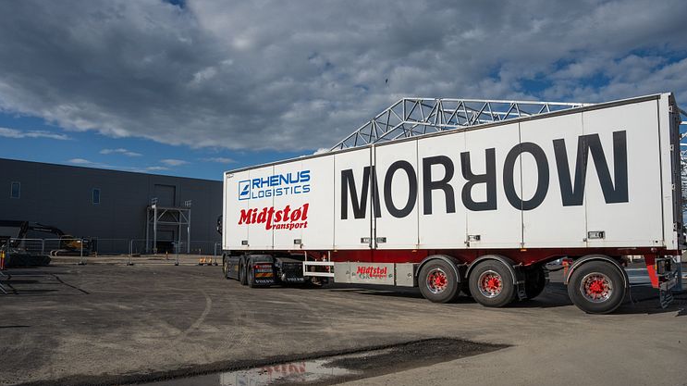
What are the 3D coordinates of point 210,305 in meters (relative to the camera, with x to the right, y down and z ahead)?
(-3.17, 2.69, 13.29)

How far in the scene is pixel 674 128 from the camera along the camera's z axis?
11904 mm

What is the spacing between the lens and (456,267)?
14088 millimetres

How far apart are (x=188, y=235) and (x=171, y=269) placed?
31753 mm

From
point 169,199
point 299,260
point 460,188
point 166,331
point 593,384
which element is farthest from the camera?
point 169,199

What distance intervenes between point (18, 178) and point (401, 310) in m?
50.7

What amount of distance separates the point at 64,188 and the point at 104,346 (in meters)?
52.9

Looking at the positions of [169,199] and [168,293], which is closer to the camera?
[168,293]

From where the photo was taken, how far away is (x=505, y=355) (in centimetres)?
769

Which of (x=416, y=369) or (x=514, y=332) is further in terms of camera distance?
(x=514, y=332)

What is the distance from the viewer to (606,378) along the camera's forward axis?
20.8 ft

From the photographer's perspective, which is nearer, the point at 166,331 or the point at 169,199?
the point at 166,331

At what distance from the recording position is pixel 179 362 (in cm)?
725

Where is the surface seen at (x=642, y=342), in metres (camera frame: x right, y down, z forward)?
(4.58, 2.30, 8.56)

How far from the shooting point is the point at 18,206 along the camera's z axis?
171 ft

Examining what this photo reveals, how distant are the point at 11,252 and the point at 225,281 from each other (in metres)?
17.1

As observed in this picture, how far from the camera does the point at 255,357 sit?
24.9 ft

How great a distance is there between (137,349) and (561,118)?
33.0 feet

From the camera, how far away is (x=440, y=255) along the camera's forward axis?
1470 cm

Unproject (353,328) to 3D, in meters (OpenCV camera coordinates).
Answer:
(0.19, 2.48, 10.23)

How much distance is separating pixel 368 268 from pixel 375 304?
78.6 inches

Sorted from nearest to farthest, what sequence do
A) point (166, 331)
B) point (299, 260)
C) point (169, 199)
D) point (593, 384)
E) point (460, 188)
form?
point (593, 384)
point (166, 331)
point (460, 188)
point (299, 260)
point (169, 199)

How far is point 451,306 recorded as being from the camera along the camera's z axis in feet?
45.4
